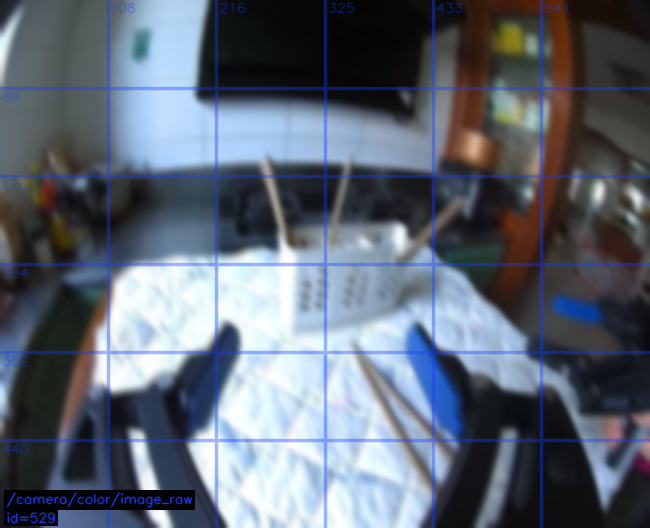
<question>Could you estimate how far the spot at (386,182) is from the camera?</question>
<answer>117.9 cm</answer>
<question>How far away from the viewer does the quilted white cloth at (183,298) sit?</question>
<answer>40.8 cm</answer>
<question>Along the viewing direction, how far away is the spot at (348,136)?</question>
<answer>102.9 cm</answer>
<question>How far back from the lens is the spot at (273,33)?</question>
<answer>62.8 cm</answer>
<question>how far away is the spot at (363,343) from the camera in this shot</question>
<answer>37.4 cm</answer>
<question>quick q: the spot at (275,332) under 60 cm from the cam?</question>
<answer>yes</answer>
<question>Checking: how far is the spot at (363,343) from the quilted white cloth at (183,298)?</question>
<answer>30.8 cm</answer>
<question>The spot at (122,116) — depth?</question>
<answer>64.8 cm</answer>
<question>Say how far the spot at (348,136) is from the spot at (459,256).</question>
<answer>66.4 cm</answer>
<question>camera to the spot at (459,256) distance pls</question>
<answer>83.9 cm</answer>
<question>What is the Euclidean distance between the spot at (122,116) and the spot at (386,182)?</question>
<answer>119.1 cm</answer>
